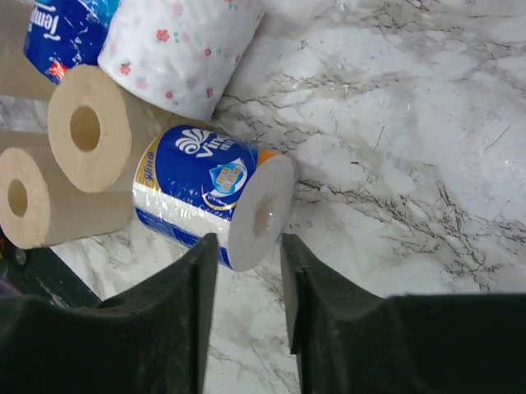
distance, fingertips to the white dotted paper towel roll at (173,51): 0.178 metres
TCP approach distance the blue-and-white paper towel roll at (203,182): 0.079 metres
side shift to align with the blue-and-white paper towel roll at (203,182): 0.036 metres to the left
